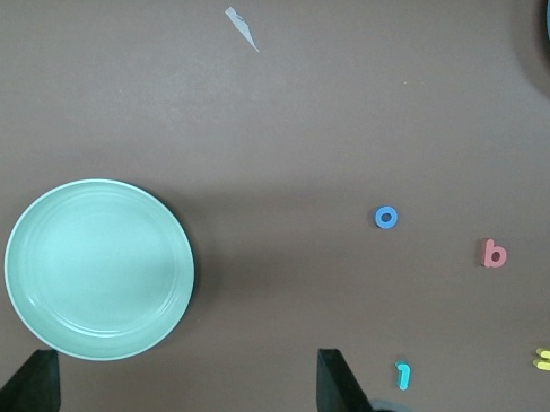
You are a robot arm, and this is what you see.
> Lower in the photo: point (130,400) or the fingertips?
Point (130,400)
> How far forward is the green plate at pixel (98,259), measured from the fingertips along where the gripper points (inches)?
Around 12.4 inches
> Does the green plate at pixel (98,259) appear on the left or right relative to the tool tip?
Left
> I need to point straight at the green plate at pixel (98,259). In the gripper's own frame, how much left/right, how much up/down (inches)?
Left 4.7 inches, down 1.5 inches
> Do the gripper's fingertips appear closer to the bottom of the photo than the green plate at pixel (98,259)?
Yes
